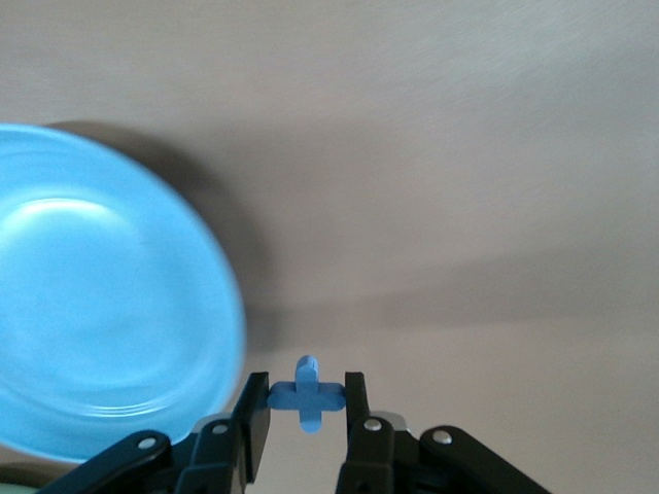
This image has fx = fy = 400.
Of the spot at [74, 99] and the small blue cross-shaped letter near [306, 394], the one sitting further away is the spot at [74, 99].
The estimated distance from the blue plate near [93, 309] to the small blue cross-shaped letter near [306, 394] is 15.2cm.
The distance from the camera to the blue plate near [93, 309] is 22.7cm.
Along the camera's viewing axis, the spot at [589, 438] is 25.1cm out.
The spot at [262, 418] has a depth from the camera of 14.3cm.
